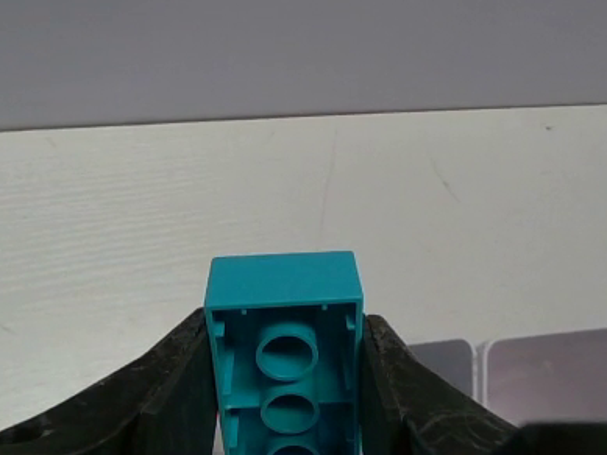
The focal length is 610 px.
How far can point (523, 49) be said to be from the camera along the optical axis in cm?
45.2

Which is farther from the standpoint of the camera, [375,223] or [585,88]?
[585,88]

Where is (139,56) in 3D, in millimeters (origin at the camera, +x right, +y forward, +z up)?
(-94, 357, 98)

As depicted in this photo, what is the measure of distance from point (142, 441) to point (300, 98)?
0.380 m

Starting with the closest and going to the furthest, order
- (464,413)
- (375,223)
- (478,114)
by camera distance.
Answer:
1. (464,413)
2. (375,223)
3. (478,114)

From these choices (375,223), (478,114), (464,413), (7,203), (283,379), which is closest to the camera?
(464,413)

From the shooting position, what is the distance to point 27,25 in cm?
31.4

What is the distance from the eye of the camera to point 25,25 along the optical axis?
1.029 ft

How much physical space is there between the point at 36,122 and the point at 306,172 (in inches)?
7.00

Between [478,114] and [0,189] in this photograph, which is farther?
[478,114]

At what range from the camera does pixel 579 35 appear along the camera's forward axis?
1.491 feet

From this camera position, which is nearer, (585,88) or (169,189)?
(169,189)

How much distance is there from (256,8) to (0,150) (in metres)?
0.177

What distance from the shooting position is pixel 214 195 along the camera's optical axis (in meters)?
0.407

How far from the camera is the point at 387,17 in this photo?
1.257 feet

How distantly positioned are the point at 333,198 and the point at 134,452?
0.365 meters

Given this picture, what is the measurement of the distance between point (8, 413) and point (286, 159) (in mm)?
236

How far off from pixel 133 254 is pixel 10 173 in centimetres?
8.8

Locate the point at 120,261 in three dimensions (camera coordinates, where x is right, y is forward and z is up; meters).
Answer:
(-0.110, 0.369, -0.020)

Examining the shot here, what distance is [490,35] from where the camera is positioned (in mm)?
427

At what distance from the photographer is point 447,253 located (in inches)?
17.49

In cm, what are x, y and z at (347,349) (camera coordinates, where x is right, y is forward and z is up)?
(1.0, 13.2, -2.7)

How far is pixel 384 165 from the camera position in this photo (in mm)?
461
